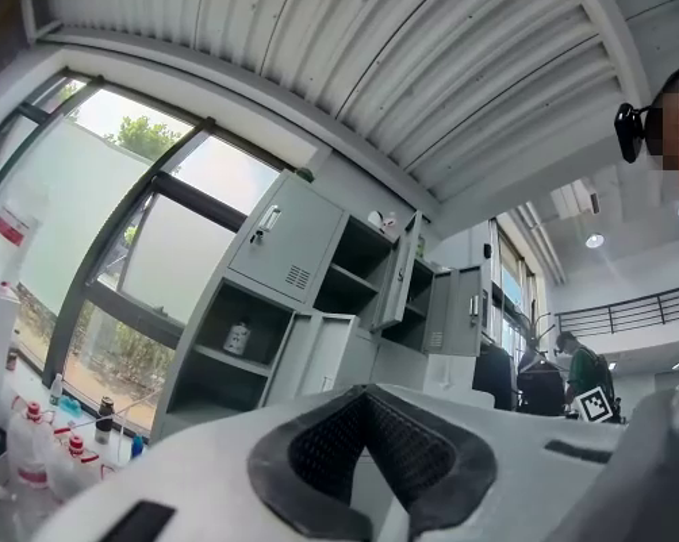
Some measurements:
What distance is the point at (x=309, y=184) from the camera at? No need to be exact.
79 centimetres.
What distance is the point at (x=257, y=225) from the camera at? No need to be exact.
66 centimetres.
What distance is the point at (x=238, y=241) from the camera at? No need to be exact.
62 centimetres.
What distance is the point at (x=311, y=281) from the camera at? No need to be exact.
69 centimetres.
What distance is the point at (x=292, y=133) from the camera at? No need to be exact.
139 centimetres.
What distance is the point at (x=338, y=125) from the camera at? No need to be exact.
146 centimetres.
